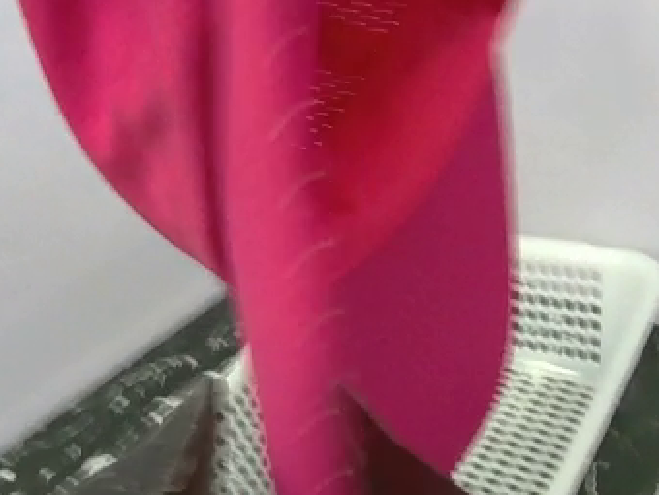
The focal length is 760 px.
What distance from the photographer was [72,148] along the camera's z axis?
29.12 inches

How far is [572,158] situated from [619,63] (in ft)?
0.306

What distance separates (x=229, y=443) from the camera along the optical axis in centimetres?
55.5

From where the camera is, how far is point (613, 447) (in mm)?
558

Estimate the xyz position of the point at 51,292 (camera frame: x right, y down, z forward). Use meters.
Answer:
(-0.284, 0.045, 0.756)

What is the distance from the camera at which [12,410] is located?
75.1 centimetres

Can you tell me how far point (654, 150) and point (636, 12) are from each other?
10.1 centimetres

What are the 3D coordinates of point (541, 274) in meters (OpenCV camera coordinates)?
(0.168, 0.022, 0.616)

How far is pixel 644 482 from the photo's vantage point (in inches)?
20.71

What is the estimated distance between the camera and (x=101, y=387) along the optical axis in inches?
30.87

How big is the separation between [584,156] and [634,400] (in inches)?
7.63

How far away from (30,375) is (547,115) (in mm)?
553

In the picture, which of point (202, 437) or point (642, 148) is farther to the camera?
point (642, 148)

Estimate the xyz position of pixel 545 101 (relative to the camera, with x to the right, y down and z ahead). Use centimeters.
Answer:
(16.8, -11.3, 61.6)

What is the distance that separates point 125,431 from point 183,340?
13.6 cm

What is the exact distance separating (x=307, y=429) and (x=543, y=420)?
20.56 inches

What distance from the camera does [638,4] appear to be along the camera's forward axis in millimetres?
522

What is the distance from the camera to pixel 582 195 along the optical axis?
0.638 metres

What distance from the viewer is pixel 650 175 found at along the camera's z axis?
23.02 inches
